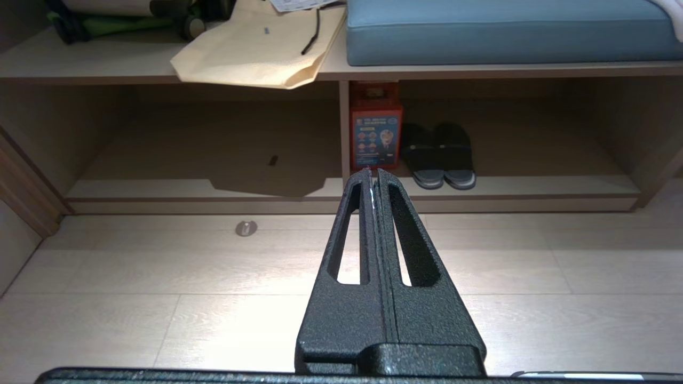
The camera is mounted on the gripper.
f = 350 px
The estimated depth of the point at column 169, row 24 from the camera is 85.1 cm.
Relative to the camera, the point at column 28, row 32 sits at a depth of 87.4 cm.
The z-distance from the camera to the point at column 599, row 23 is 64.3 cm.
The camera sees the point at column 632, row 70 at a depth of 67.7 cm.
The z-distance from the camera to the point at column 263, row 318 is 76.9 cm.
